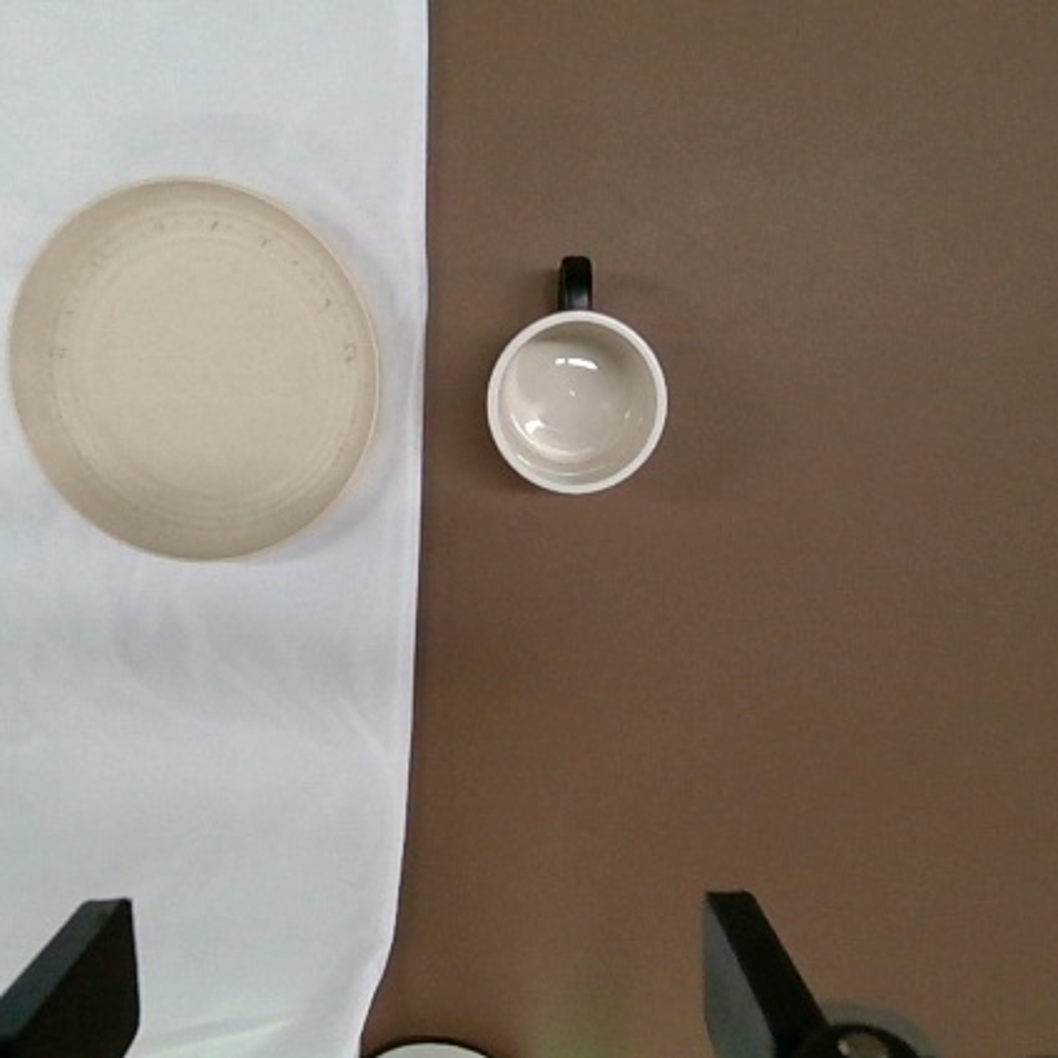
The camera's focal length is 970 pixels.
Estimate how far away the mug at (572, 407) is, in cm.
56.6
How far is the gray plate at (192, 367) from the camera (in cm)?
57.8
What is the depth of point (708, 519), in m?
0.604
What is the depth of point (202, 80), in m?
0.561
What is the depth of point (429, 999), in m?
0.688
